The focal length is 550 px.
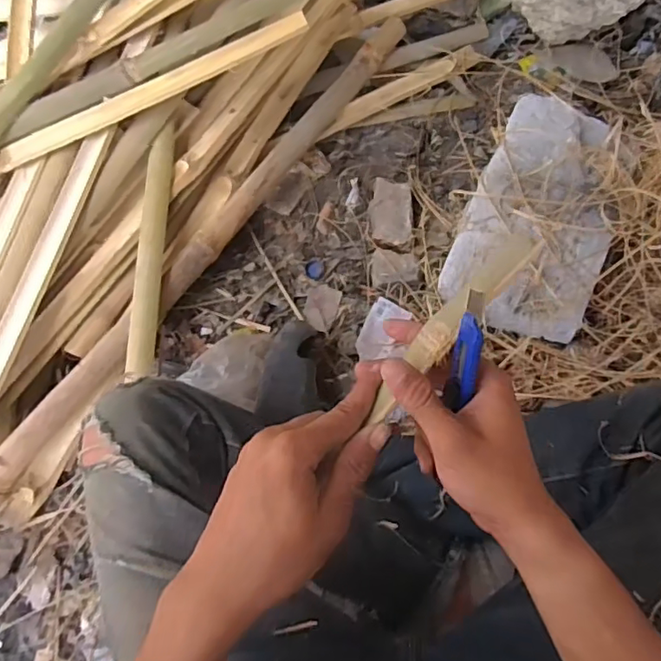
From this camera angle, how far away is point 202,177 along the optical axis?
2.585 feet

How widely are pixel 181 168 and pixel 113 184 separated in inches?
3.71

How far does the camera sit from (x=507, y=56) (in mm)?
907

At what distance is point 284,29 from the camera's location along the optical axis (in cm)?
69.5

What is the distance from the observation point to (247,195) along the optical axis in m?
0.799

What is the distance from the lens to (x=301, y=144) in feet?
2.757

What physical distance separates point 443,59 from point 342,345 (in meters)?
0.522

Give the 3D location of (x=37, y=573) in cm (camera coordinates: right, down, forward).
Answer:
(-35.8, 28.9, 76.9)

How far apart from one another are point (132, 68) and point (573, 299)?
2.234 feet

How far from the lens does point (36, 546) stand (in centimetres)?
77.7

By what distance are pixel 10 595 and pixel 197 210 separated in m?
0.535

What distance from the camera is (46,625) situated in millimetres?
756

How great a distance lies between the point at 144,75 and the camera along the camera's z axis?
742 mm

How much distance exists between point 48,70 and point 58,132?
97 mm

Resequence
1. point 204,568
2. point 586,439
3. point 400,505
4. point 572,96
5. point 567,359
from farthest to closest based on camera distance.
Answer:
1. point 572,96
2. point 567,359
3. point 400,505
4. point 586,439
5. point 204,568

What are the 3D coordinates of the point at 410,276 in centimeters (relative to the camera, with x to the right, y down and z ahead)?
(12.0, -8.5, 79.3)

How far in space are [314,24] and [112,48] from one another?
11.92 inches

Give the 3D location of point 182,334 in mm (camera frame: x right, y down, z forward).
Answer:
(-212, -3, 828)

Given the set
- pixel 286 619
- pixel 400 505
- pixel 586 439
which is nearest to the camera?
pixel 286 619

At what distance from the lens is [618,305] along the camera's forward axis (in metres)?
0.711

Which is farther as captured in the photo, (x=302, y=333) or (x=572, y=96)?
(x=572, y=96)

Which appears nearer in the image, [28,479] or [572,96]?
[28,479]

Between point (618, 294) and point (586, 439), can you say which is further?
point (618, 294)
